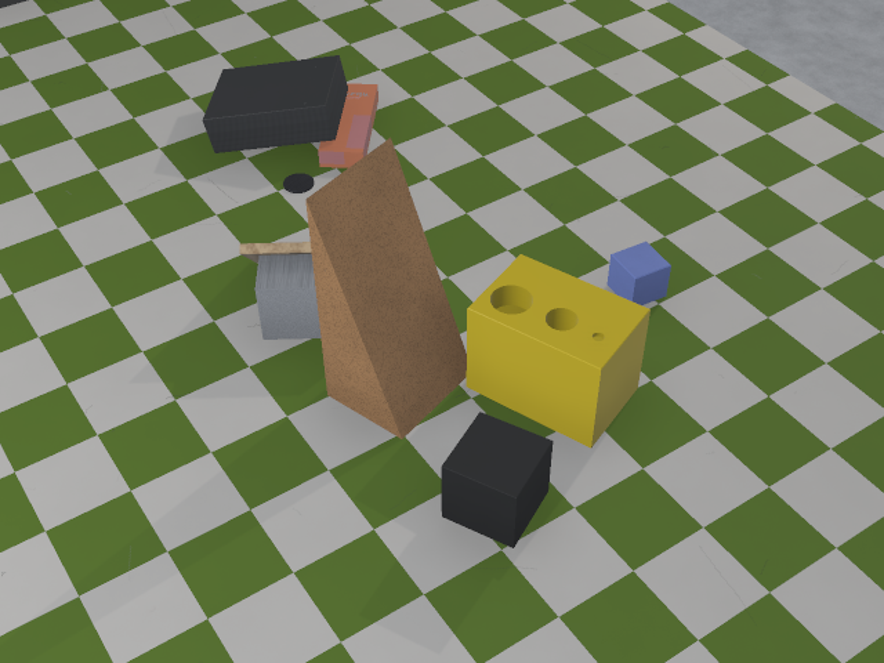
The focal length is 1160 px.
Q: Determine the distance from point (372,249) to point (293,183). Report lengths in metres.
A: 0.249 meters.
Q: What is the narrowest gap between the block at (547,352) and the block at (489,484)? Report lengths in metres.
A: 0.043 meters.
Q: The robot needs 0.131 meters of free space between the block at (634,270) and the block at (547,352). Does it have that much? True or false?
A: False.
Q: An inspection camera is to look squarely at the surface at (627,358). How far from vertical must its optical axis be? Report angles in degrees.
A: 90°.
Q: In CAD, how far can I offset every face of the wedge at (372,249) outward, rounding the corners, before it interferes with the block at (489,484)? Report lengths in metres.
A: 0.049 meters.
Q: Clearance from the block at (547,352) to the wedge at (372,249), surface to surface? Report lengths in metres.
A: 0.004 meters.
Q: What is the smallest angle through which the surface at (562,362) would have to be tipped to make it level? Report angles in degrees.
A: 90°.
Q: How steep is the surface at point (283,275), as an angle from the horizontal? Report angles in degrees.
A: 0°.
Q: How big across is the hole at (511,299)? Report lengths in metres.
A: 0.026 meters.
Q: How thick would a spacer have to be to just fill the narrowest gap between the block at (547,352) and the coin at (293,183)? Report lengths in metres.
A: 0.221 meters.
